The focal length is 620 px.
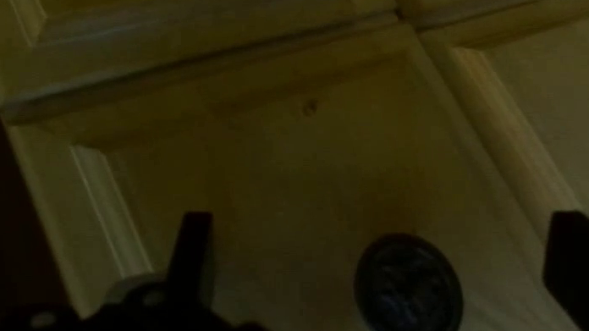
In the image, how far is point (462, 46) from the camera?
244mm

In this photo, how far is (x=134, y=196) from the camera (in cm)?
16.7

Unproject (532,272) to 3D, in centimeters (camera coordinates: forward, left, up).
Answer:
(21.0, -7.9, -3.5)

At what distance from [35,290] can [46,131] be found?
0.143 ft

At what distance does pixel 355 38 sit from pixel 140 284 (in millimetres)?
131

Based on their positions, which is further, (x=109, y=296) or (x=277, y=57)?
(x=277, y=57)

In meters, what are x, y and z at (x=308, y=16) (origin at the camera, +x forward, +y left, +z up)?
(0.212, -0.005, 0.051)

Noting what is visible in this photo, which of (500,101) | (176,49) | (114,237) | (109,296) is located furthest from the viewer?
(500,101)

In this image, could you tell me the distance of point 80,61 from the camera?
0.578ft

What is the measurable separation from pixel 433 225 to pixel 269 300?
0.211 feet

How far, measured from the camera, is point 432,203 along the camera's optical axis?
0.672 feet

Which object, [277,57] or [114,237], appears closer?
[114,237]

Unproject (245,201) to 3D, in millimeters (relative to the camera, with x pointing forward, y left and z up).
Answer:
(178, 14, -10)

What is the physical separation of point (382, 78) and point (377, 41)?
15mm

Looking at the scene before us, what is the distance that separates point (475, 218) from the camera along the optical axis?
21.1 centimetres

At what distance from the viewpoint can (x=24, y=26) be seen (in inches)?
6.86

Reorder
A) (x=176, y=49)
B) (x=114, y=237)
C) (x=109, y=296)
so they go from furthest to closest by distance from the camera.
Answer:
1. (x=176, y=49)
2. (x=114, y=237)
3. (x=109, y=296)

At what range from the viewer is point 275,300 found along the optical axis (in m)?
0.169

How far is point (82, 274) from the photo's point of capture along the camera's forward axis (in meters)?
0.157

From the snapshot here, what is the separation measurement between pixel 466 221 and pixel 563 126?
2.61 inches

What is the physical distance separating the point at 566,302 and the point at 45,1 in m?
0.161

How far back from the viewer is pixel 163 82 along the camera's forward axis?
0.612 feet
